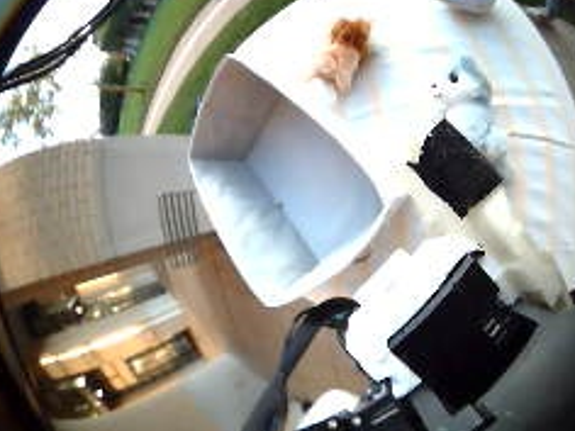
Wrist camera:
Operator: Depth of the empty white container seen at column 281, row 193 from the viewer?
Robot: Roughly 40.2 cm from the viewpoint.
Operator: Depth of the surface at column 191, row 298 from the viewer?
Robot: Roughly 404.5 cm from the viewpoint.
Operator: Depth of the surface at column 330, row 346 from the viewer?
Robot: Roughly 144.3 cm from the viewpoint.
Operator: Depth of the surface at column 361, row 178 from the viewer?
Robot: Roughly 27.3 cm from the viewpoint.
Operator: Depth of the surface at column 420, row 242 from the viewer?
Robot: Roughly 23.5 cm from the viewpoint.
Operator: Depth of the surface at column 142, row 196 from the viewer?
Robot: Roughly 109.9 cm from the viewpoint.
